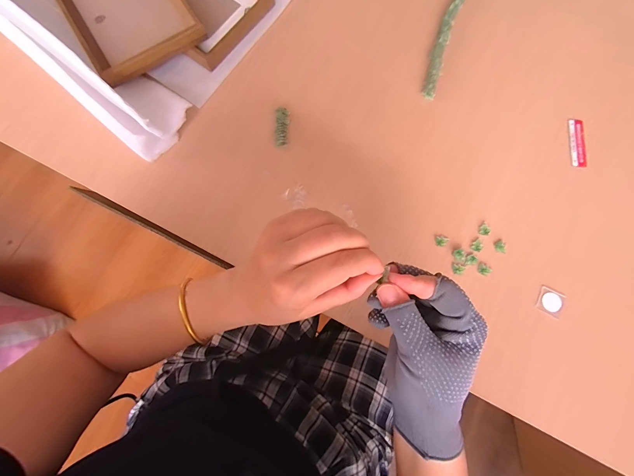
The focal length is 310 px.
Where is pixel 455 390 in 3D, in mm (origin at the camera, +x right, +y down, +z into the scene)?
(98, 107, 217)

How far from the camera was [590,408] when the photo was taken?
0.350 meters

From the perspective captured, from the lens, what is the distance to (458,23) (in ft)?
1.513

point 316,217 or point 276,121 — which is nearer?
point 316,217

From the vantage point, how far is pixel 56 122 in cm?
41.4

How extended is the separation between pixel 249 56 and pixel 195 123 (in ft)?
0.417

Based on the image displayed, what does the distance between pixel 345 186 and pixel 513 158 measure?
0.231m

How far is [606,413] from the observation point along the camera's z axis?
34.9 centimetres

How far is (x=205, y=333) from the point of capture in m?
0.285

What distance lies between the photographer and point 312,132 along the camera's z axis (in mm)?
418

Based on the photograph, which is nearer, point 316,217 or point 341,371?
point 316,217

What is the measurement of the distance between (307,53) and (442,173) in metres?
0.257

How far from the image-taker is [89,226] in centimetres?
111.9

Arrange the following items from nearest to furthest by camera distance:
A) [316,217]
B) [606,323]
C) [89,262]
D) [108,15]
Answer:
[316,217] → [606,323] → [108,15] → [89,262]

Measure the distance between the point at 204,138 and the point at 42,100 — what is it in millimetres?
231

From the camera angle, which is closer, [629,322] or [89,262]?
[629,322]

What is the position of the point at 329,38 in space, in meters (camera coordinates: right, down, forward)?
(0.018, -0.289, 0.445)

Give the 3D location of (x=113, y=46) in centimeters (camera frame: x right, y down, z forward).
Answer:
(-29.2, -27.5, 44.1)

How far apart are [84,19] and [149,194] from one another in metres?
0.253

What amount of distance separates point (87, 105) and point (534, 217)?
0.579m

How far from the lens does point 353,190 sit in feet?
1.323

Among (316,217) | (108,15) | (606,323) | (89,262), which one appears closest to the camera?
(316,217)

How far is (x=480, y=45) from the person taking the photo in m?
0.456
